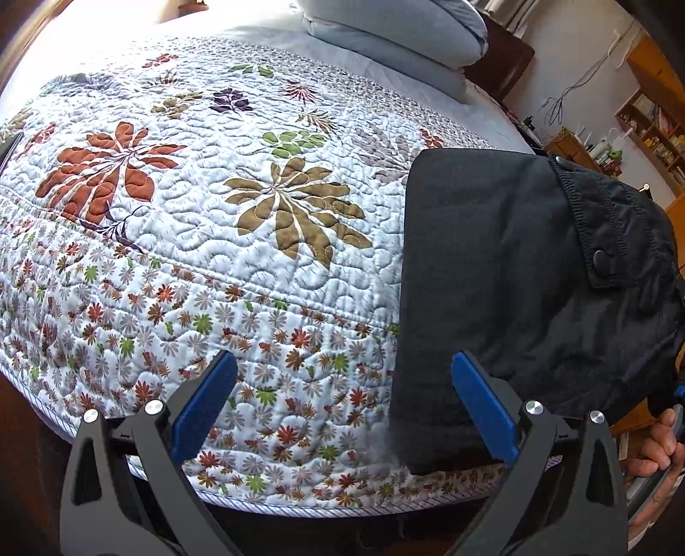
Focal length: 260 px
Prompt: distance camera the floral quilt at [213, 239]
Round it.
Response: Roughly 18 cm.

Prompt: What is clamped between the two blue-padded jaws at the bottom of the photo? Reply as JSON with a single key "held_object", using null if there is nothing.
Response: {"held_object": null}

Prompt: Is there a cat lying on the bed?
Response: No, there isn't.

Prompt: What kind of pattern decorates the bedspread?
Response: Colourful flowers and leaves

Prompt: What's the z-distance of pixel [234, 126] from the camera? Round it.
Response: Roughly 25 cm.

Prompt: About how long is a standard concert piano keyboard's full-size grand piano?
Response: A concert grand piano is usually about 2.7 metres (9 feet) long.

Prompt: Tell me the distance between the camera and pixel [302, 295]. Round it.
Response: Roughly 19 cm.

